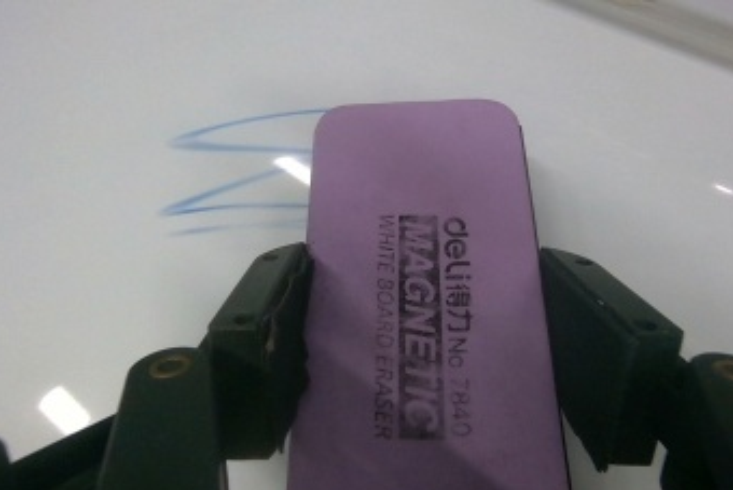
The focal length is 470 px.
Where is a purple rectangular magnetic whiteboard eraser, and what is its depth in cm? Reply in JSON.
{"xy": [427, 432], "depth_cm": 8.1}
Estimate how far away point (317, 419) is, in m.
0.084
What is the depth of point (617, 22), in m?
0.158
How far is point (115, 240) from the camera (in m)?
0.141
